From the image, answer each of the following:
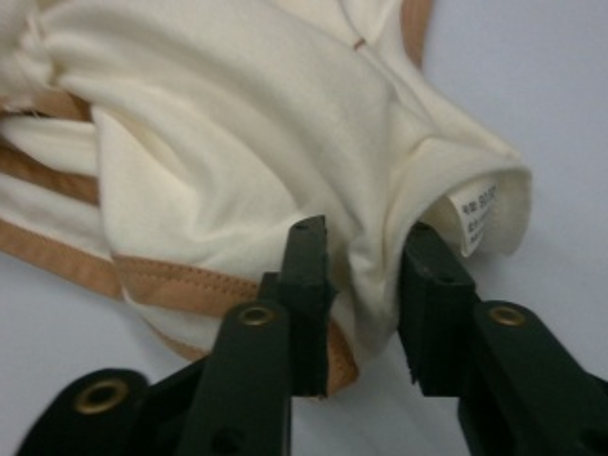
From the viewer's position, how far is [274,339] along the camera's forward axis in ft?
0.214

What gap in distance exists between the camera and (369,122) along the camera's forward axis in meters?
0.101

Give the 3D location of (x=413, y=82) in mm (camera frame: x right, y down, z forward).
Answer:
(35, -46, 129)

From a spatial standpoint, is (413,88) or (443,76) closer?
(413,88)

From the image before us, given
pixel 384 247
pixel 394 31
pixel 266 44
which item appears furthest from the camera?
pixel 394 31

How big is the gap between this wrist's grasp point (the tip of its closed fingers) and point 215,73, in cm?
6.3

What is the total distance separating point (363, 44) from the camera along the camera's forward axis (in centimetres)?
15.0

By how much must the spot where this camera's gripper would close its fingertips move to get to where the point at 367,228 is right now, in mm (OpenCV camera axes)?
(0, -6, -20)

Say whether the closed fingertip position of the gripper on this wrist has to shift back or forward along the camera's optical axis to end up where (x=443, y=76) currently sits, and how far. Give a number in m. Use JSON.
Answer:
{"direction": "forward", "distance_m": 0.048}

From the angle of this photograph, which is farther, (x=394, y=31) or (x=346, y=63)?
(x=394, y=31)

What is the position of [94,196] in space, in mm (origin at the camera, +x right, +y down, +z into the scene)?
(-63, -9, 126)

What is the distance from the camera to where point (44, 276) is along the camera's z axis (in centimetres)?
14.5

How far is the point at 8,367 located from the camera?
0.136 m

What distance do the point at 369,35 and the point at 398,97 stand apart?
0.058 meters

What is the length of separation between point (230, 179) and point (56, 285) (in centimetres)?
8.3

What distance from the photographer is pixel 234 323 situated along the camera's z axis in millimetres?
69

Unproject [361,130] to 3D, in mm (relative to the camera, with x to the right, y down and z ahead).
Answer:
(14, -24, 99)

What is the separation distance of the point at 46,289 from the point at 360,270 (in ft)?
0.373

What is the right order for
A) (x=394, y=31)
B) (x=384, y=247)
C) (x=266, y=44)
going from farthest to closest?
(x=394, y=31) > (x=266, y=44) > (x=384, y=247)

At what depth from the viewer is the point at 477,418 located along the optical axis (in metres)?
0.066

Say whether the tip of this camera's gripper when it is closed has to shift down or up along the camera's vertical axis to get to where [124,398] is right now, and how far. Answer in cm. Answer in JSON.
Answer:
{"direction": "down", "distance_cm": 1.7}

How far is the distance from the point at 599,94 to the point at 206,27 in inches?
5.64

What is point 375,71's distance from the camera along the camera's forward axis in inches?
4.50

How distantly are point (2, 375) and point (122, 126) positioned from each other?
8.9cm

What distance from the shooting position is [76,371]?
133 millimetres

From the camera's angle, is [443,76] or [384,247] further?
[443,76]
